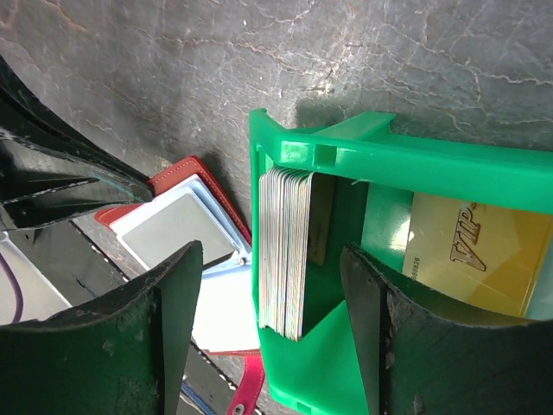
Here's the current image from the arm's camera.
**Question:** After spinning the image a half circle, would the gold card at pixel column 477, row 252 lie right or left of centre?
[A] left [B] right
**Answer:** A

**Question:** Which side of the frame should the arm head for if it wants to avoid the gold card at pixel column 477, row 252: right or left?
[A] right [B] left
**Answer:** B

